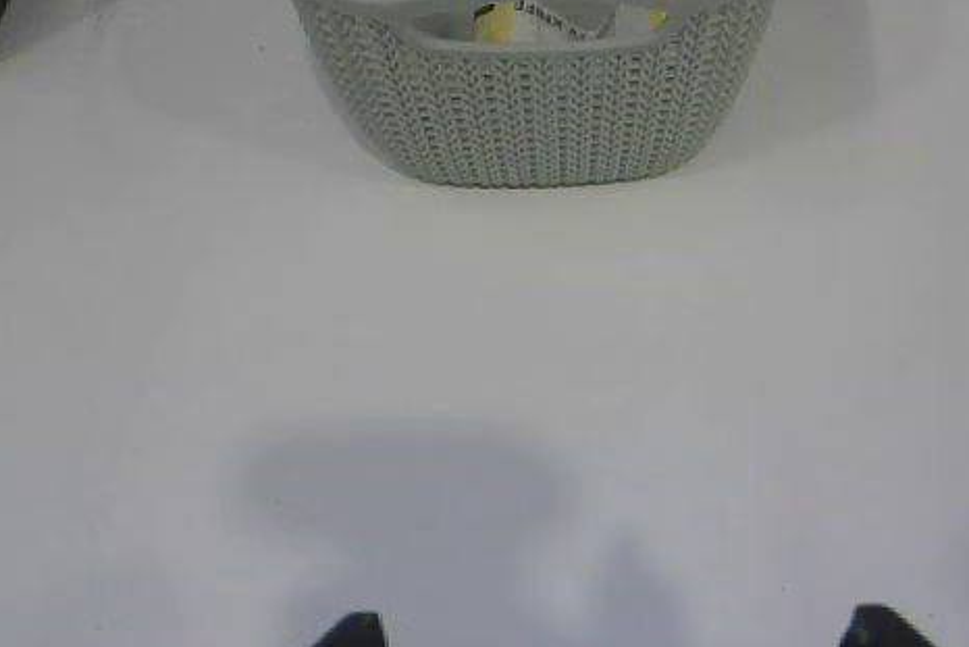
- the basket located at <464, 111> fingertip range: 9.0 inches.
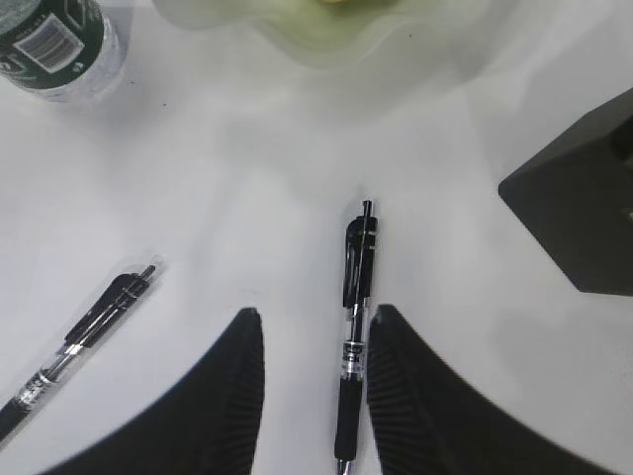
- the black pen located at <361, 230> fingertip range: 5.6 inches.
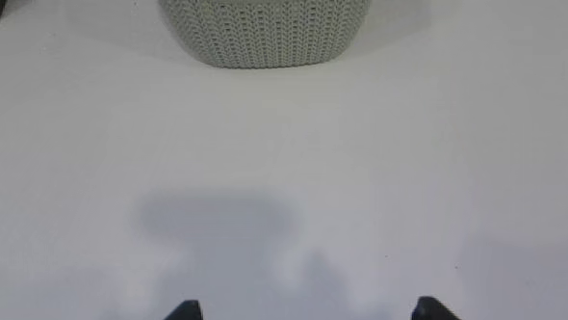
- the basket located at <246, 34> fingertip range: 9.1 inches.
